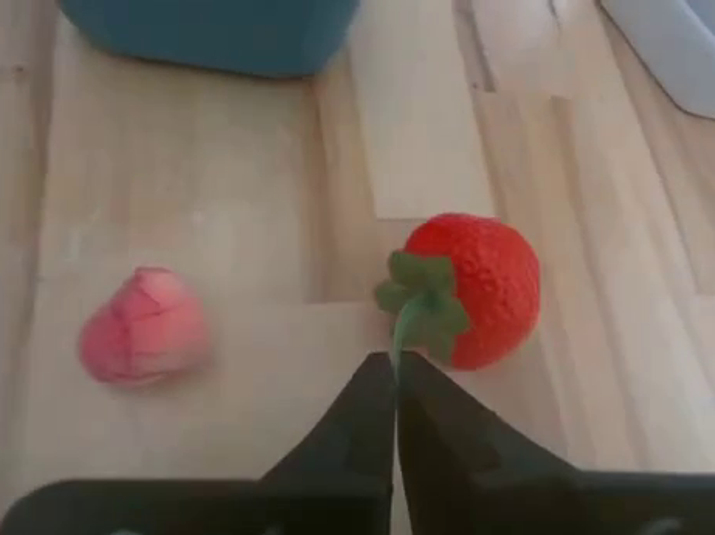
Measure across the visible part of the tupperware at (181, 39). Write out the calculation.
Physical size ≈ 7.2 cm
Endpoints: (89, 39), (343, 39)
Size in pixels = 343 - 89 = 254 px
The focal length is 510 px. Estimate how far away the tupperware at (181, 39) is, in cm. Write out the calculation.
Depth = focal length × physical size / size in pixels = 510 × 7.2 / 254 = 14.5 cm
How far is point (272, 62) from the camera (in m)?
0.150
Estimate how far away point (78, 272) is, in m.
0.130
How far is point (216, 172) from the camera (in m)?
0.148
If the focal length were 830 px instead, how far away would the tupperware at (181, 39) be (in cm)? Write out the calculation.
Depth = focal length × physical size / size in pixels = 830 × 7.2 / 254 = 23.5 cm
